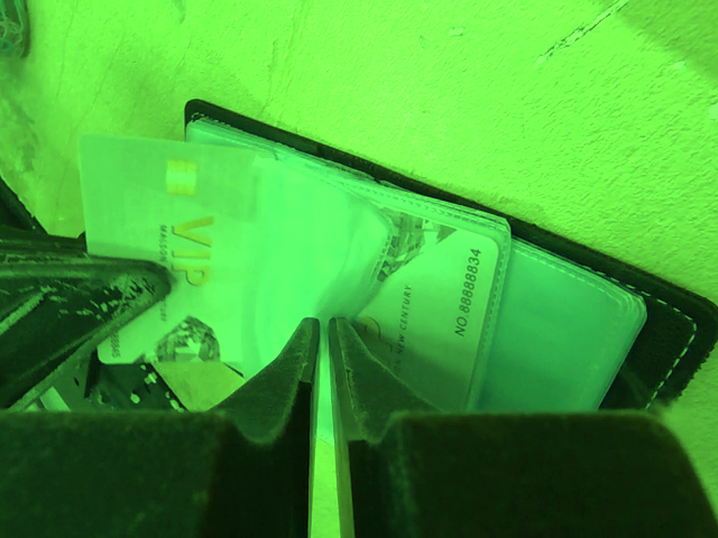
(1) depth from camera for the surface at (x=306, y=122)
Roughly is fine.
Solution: Roughly 14 cm.
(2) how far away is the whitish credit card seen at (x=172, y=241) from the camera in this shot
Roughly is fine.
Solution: Roughly 15 cm.
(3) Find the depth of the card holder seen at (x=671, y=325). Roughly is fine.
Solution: Roughly 10 cm.
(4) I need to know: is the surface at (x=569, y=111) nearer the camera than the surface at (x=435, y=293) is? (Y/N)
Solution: Y.
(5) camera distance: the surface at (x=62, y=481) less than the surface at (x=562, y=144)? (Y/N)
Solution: Y.
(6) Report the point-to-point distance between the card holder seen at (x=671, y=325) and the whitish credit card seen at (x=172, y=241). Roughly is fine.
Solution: Roughly 13 cm.
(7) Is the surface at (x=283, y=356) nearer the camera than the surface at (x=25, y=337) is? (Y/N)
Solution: Y.
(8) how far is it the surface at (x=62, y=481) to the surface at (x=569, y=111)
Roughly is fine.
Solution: Roughly 10 cm.
